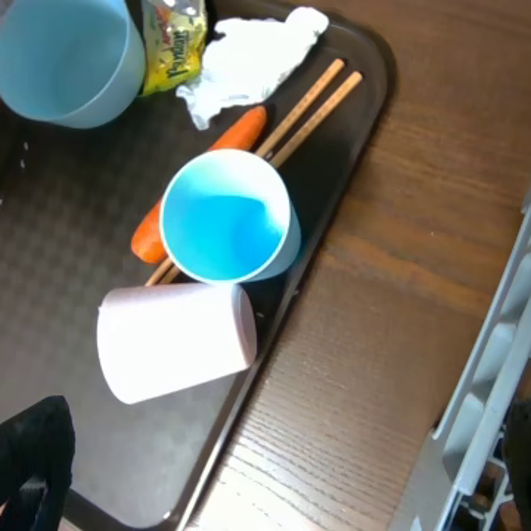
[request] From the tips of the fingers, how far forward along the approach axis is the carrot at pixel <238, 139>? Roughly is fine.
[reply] roughly 0.27 metres
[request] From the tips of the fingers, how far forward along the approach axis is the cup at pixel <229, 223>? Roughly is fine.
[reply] roughly 0.24 metres
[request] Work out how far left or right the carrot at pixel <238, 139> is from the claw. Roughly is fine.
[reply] left 0.04 metres
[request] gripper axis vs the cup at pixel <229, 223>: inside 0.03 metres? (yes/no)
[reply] no
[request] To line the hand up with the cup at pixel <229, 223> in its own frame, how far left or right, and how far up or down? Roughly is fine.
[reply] left 0.05 metres / down 0.04 metres
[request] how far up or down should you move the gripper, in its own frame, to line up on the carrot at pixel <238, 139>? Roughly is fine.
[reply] up 0.01 metres
